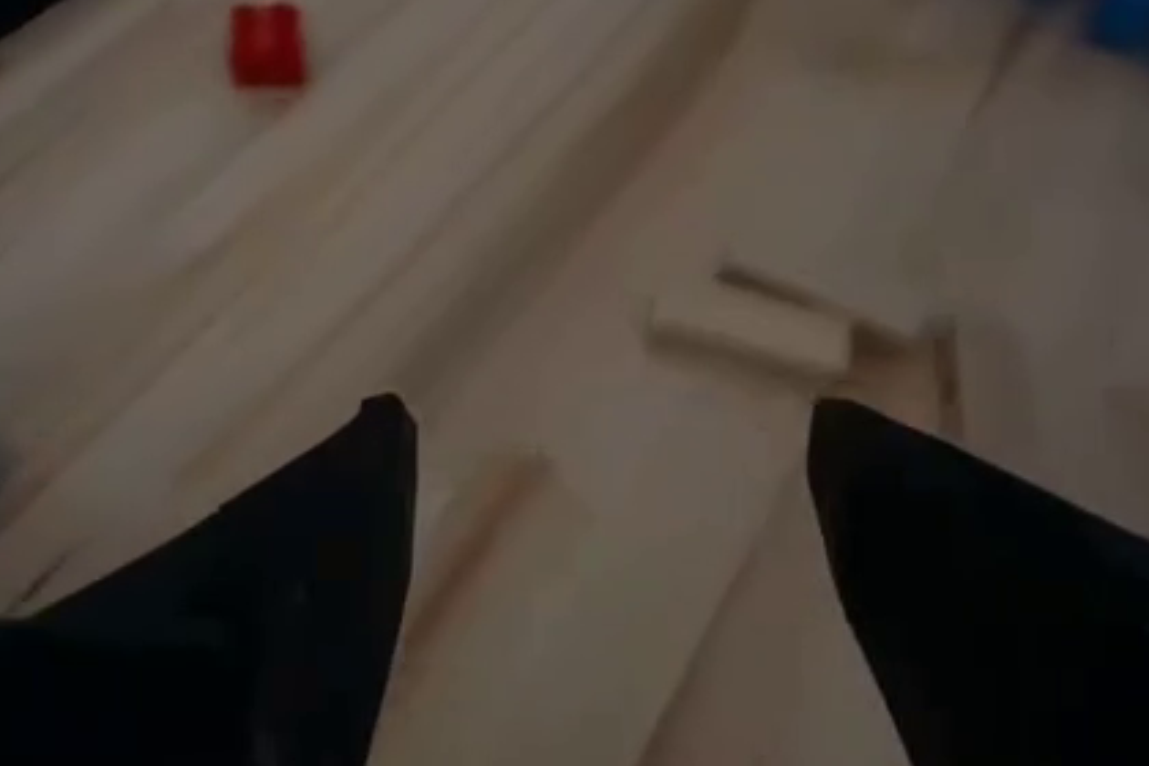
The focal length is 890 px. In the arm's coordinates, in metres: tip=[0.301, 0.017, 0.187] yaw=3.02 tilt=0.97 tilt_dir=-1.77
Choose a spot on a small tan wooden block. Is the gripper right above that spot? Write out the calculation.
Small tan wooden block: at (715, 315)
Spot straight below the gripper: (508, 720)
Gap right in the image ≈ 0.073 m
Gap up in the image ≈ 0.136 m
Image right, in the arm's axes = (cos(yaw), sin(yaw)) = (cos(3.02), sin(3.02)) = (-0.993, 0.121)
Image up, in the arm's axes = (-sin(yaw), cos(yaw)) = (-0.121, -0.993)
Move = gap right · image right + gap up · image up = 0.073 · (-0.993, 0.121) + 0.136 · (-0.121, -0.993) = (-0.089, -0.126) m
Goal = tip + move = (0.301, 0.017) + (-0.089, -0.126) = (0.212, -0.109) m
Length of the move = √((-0.089)² + (-0.126)²) = 0.154 m
Lined up (within 0.02 m)? 0.154 ≥ 0.02, so no
